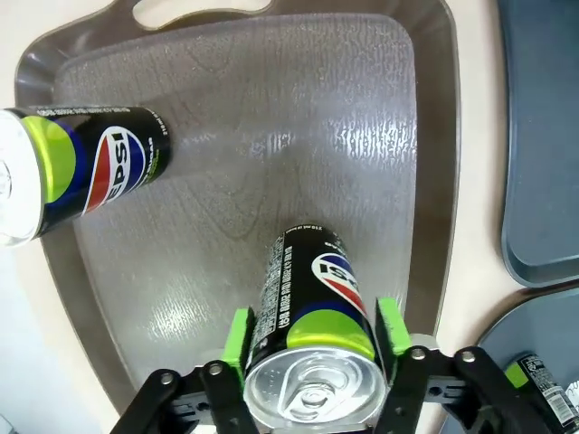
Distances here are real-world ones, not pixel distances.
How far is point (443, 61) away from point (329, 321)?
0.494 ft

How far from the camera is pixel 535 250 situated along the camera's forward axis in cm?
21.1

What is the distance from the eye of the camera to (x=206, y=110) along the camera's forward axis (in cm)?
18.6

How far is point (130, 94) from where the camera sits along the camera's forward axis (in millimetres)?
183

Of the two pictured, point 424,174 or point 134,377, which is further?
point 134,377

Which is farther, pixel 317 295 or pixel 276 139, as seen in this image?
pixel 276 139

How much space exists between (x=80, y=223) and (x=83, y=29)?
14.2 centimetres

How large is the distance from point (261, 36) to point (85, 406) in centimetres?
44.4

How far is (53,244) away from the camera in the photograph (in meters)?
0.206

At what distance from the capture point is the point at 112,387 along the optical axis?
260 millimetres

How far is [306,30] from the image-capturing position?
6.62 inches

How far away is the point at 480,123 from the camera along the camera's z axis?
0.184 m

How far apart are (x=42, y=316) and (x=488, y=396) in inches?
14.42

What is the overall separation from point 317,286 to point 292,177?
8.1 centimetres

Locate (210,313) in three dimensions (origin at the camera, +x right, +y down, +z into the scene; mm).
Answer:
(-60, 69, 237)

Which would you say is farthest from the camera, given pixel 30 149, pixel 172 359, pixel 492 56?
pixel 172 359

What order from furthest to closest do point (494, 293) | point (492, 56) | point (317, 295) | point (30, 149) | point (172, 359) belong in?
point (172, 359) > point (494, 293) > point (492, 56) > point (317, 295) > point (30, 149)

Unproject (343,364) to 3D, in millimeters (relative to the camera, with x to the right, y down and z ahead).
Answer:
(18, 48, 103)

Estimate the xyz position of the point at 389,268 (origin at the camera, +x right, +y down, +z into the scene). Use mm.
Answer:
(69, 32, 218)

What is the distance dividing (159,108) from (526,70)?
0.247 m

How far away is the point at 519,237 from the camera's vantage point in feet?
0.681

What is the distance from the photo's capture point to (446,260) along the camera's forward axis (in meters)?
0.191
